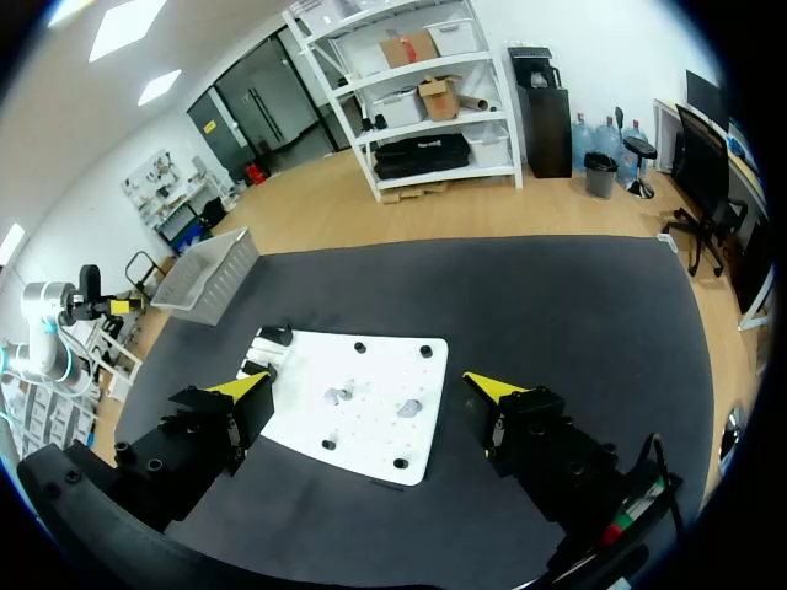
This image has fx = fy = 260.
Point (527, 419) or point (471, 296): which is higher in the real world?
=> point (527, 419)
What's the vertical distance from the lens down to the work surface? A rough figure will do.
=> 26 centimeters
